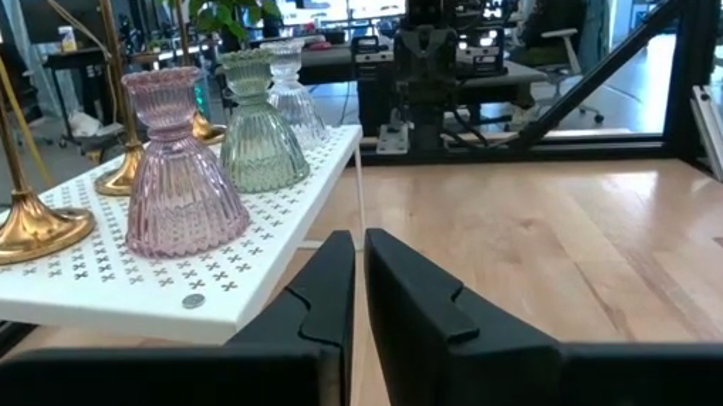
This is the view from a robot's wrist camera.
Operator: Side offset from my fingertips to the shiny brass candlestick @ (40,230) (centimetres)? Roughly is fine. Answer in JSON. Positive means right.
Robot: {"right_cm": -16}
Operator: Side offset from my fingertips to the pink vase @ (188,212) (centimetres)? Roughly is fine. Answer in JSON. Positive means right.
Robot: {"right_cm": -7}
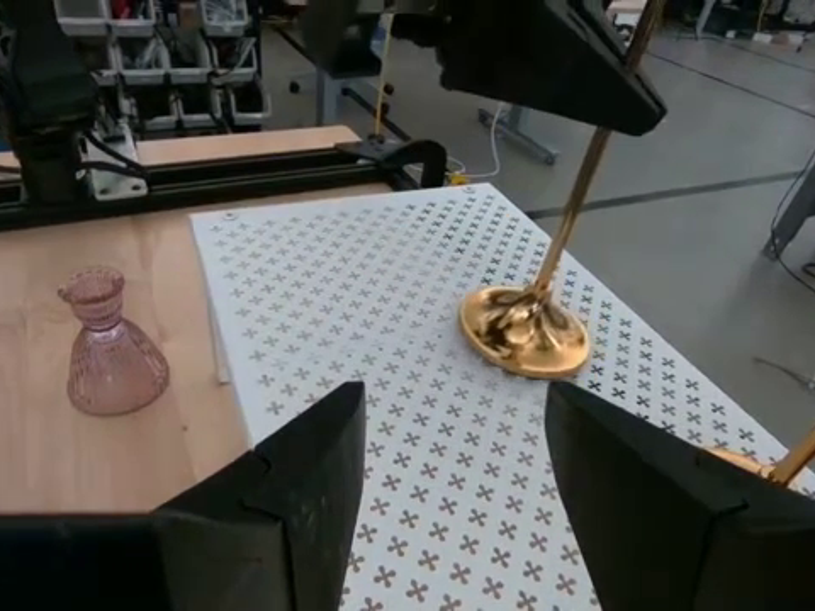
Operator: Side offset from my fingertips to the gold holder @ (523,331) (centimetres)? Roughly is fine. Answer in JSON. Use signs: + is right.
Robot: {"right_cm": 5}
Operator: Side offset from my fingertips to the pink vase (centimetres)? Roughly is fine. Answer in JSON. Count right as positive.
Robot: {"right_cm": -20}
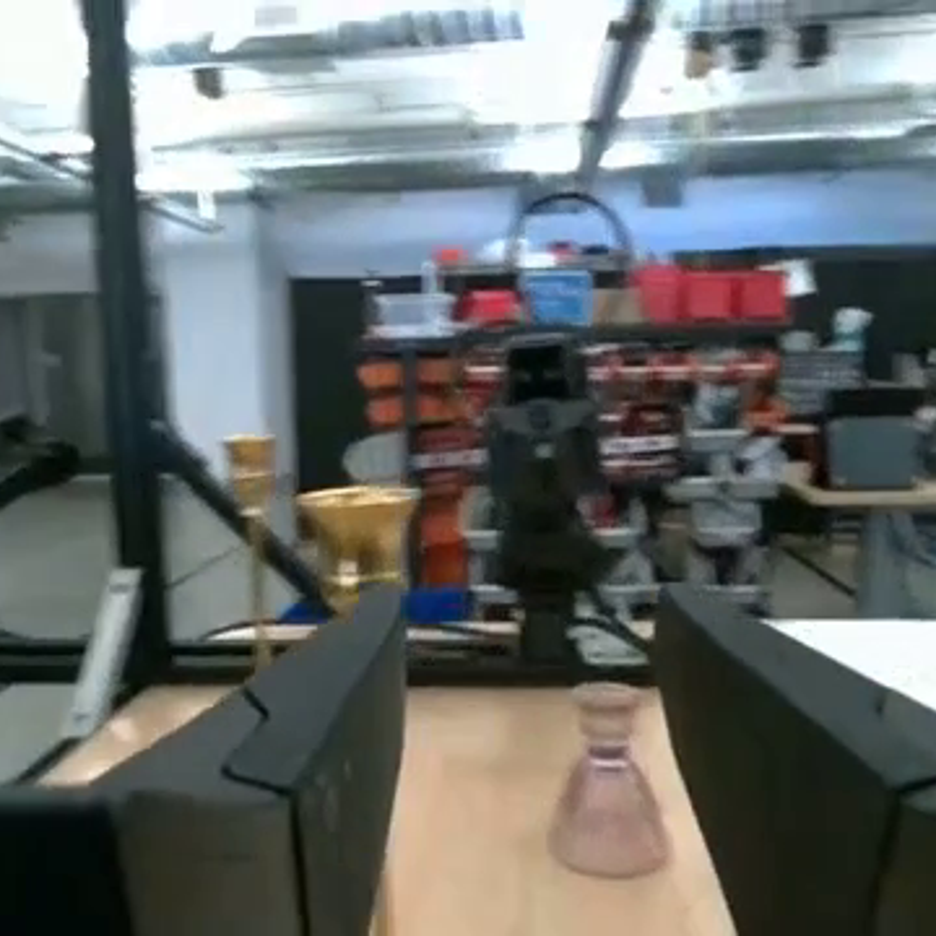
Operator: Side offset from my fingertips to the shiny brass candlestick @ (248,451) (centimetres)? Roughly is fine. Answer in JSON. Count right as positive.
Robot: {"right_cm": -12}
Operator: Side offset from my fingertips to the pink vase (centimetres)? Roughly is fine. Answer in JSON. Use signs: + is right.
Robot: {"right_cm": 8}
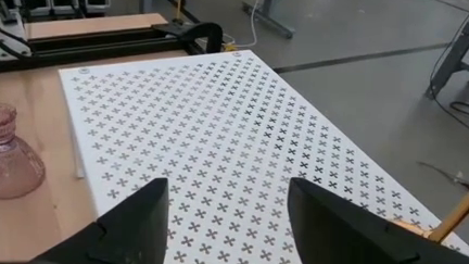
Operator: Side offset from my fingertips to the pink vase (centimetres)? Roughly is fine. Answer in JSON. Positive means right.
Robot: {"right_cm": -20}
